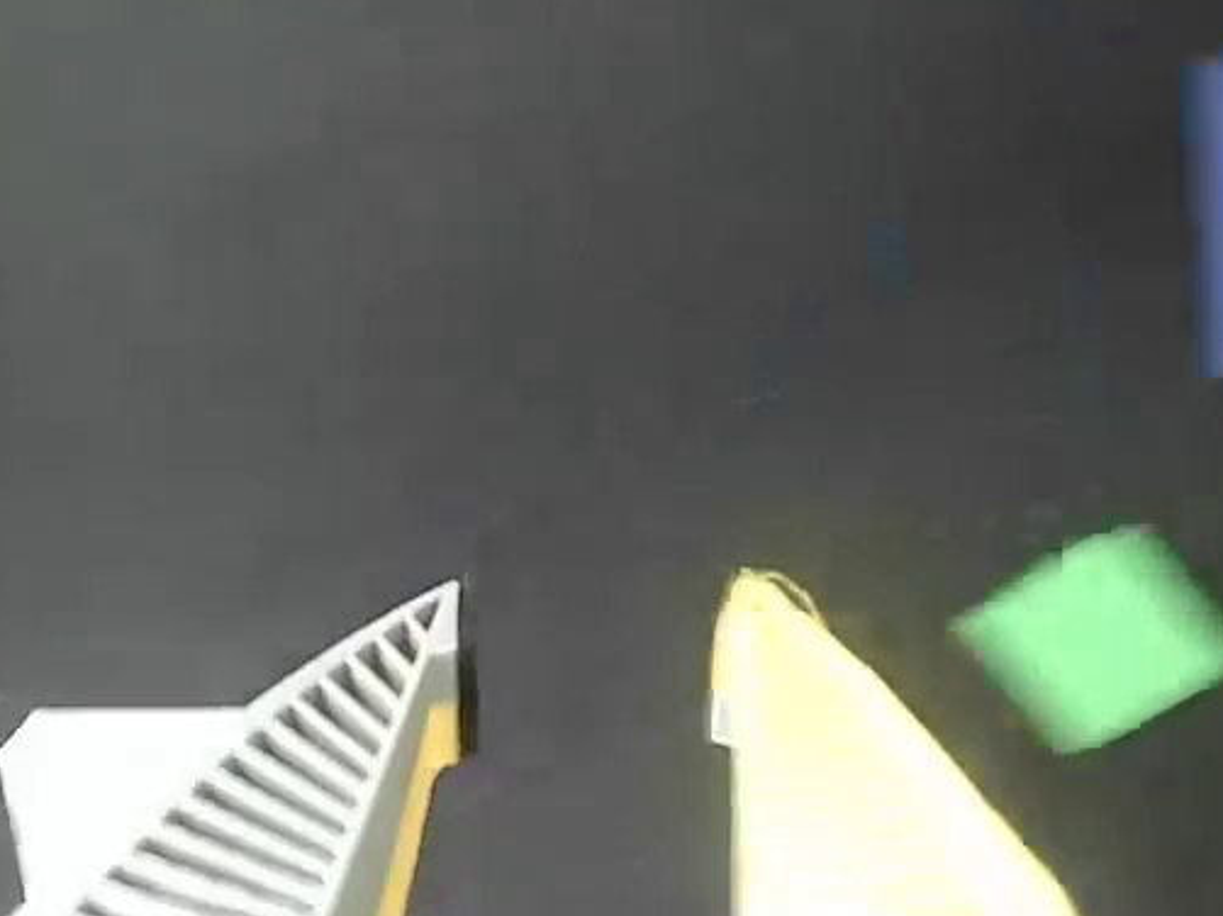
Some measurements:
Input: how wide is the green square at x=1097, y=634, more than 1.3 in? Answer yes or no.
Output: Yes
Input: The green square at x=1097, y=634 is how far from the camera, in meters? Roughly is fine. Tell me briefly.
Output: From the viewpoint of this photo, the green square at x=1097, y=634 is 0.24 m away.
